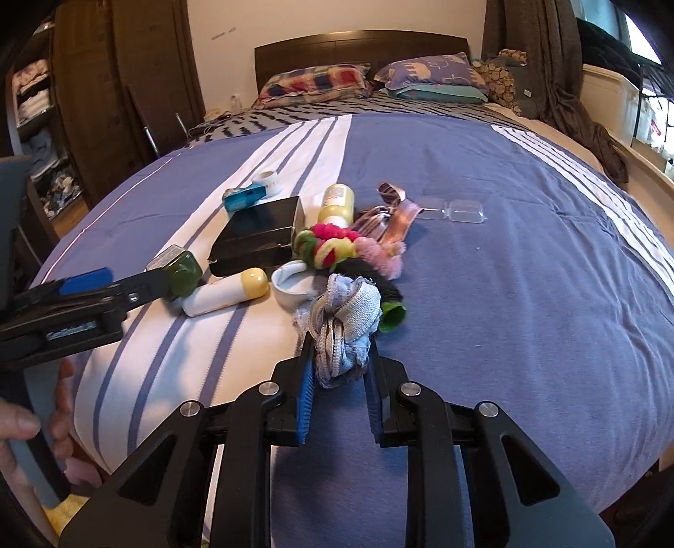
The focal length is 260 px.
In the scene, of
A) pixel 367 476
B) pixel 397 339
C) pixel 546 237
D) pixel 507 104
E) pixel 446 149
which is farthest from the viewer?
pixel 507 104

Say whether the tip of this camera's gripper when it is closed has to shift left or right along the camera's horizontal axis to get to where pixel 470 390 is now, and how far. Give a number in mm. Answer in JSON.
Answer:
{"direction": "right", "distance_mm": 67}

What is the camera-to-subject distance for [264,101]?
3.942ft

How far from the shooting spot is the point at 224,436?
0.200 ft

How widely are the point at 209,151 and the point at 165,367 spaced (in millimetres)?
689

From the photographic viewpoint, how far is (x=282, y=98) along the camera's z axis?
1184 millimetres

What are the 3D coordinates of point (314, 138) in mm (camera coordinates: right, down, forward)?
(-50, -304, 512)

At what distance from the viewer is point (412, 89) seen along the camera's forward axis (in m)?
1.060

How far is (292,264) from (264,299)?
0.031 meters

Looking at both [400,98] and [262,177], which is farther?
[400,98]

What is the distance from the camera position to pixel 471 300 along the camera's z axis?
0.491ft

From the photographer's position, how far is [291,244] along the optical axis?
0.184 m

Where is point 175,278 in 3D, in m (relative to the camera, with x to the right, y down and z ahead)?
(-0.114, 0.001, 0.159)

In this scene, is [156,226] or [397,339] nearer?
[397,339]

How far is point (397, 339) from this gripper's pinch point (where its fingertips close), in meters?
0.034

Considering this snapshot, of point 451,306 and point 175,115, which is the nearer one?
point 451,306

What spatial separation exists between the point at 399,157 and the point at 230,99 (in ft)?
6.251

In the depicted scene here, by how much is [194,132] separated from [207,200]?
5.347 feet

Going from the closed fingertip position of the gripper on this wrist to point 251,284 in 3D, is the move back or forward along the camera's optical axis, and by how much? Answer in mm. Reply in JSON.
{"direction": "forward", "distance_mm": 39}

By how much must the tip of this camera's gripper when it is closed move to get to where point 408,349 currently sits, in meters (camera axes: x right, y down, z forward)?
(0.038, 0.002, 0.004)

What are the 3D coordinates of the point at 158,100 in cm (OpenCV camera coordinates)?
(-117.1, -115.8, 109.5)

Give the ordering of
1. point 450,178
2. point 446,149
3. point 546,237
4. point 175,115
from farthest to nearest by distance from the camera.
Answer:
point 175,115
point 446,149
point 450,178
point 546,237

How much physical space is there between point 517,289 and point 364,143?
0.393 m

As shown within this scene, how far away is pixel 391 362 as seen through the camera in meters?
0.090

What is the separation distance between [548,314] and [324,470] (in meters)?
0.165

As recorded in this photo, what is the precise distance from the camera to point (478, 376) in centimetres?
11.5

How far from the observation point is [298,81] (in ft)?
3.734
